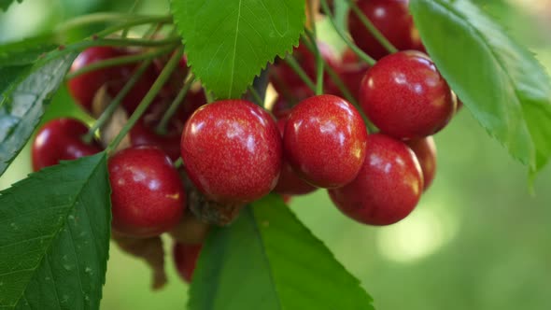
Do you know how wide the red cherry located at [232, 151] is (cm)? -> About 2.3 centimetres, judging by the image.
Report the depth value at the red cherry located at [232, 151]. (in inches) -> 7.6 inches from the camera.
